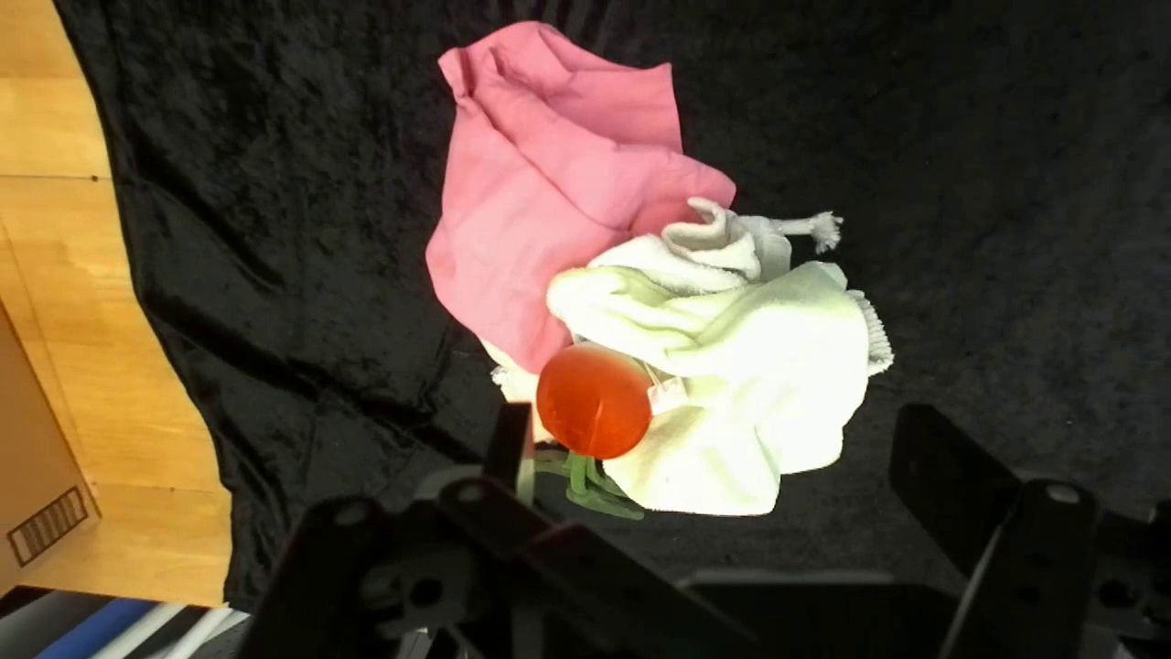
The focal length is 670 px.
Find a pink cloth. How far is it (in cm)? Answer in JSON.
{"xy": [571, 179], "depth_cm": 40.4}
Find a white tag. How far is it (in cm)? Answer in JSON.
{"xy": [669, 392], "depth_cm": 40.3}
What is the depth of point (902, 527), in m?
0.565
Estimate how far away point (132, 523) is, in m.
0.690
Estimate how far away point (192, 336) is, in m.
0.588
